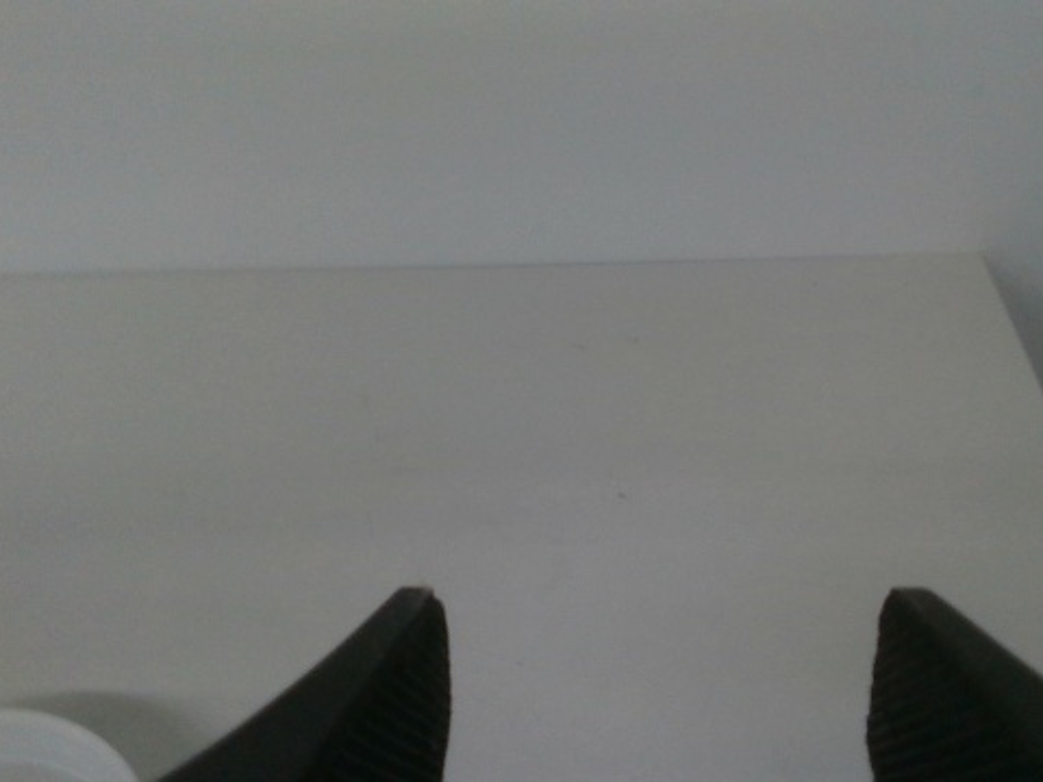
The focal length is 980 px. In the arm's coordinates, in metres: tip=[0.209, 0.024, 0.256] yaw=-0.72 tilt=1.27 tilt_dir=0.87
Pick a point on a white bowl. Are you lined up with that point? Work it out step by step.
White bowl: pixel (3, 748)
Going straight down, the gripper lands: below the picture
Offset right in the picture ~ -0.262 m
Offset up in the picture ~ 0.148 m
Picture right, in the arm's axes = (cos(yaw), sin(yaw)) = (cos(-0.72), sin(-0.72)) = (0.752, -0.659)
Picture up, in the arm's axes = (-sin(yaw), cos(yaw)) = (0.659, 0.752)
Move = offset right * picture right + offset up * picture up = -0.262 * (0.752, -0.659) + 0.148 * (0.659, 0.752) = (-0.099, 0.284) m
New position = tip + move = (0.209, 0.024) + (-0.099, 0.284) = (0.110, 0.308) m
Distance to move = sqrt((-0.099)**2 + 0.284**2) = 0.301 m
Lined up (within 0.02 m)? 0.301 >= 0.02, so no
